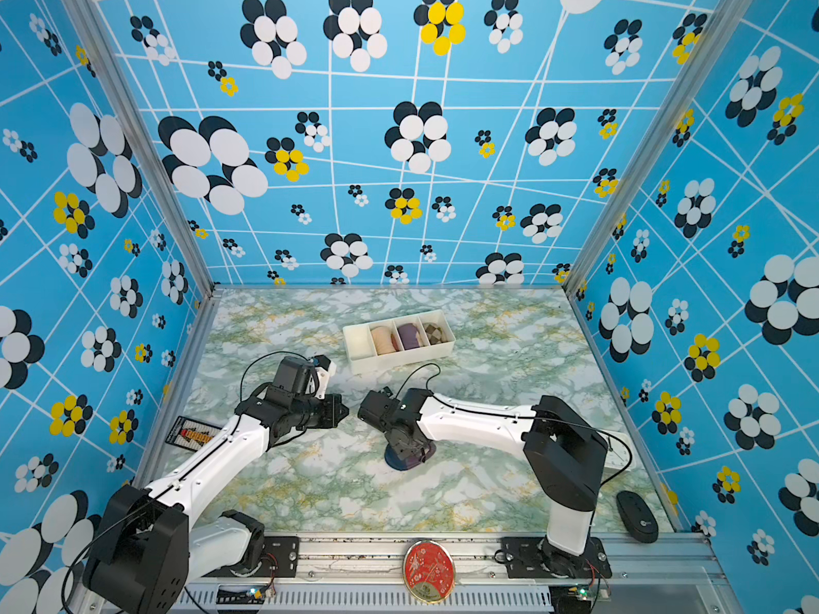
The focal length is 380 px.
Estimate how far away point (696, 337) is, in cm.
79.1
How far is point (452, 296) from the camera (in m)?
1.199
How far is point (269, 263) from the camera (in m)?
1.201
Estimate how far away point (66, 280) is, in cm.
70.0
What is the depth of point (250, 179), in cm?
97.9
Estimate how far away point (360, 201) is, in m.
1.040
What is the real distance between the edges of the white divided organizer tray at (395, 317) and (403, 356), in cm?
11.6
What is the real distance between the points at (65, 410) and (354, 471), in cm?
57.8
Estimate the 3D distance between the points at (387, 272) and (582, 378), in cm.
63.5
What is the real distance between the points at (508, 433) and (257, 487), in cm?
59.1
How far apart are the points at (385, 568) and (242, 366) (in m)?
0.599
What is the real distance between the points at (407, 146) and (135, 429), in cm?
94.4
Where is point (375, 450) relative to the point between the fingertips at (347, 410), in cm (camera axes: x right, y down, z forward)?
6.4, 10.5, 5.3
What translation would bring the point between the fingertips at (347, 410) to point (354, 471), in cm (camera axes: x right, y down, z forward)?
1.5, 14.4, 2.3
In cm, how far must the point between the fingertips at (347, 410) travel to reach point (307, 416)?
14.7
